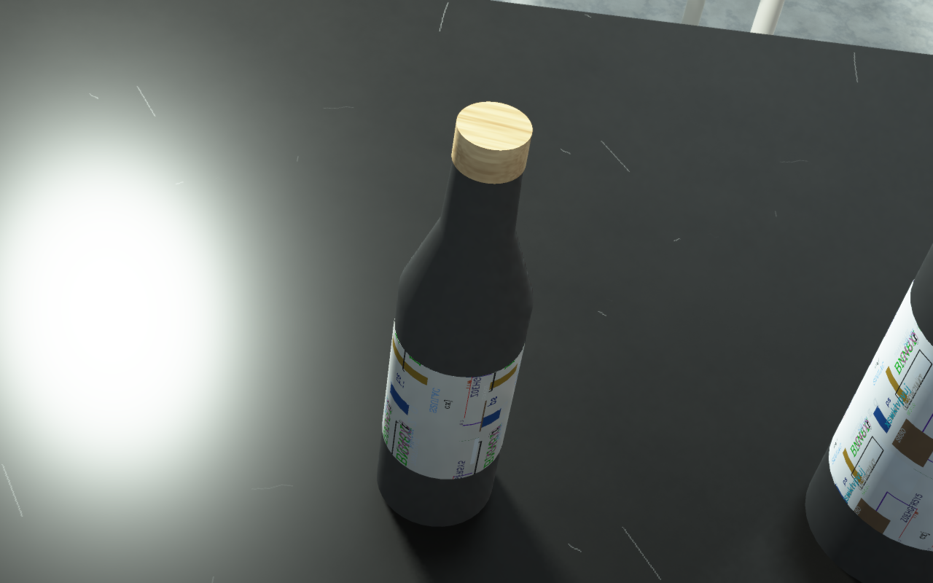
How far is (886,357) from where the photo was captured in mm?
600

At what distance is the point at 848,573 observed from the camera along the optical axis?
66.3 centimetres

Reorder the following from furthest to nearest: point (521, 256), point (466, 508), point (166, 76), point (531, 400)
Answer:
point (166, 76)
point (531, 400)
point (466, 508)
point (521, 256)

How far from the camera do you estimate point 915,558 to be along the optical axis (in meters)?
0.636

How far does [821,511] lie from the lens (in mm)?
668

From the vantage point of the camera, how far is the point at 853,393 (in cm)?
75.1

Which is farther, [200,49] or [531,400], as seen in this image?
[200,49]

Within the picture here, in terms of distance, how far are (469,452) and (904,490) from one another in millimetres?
203

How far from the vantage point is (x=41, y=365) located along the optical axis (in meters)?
0.696

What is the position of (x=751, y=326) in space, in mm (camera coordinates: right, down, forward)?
(169, 21, 779)

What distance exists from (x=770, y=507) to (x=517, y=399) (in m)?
0.146

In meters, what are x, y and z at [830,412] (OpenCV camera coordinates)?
(0.205, 0.068, 0.739)

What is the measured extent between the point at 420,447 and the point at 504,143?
173 mm

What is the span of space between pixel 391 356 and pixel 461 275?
7.5 centimetres

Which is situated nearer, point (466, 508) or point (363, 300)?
point (466, 508)

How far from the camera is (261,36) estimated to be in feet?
3.032

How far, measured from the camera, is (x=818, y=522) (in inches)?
26.45

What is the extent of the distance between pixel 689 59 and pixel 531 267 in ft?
0.872

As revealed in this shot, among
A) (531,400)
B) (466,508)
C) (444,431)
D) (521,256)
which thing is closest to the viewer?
(521,256)

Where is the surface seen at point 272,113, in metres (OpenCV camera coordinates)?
(-0.128, -0.118, 0.866)

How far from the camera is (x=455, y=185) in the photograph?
52.3cm

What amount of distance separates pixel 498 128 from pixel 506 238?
0.167ft
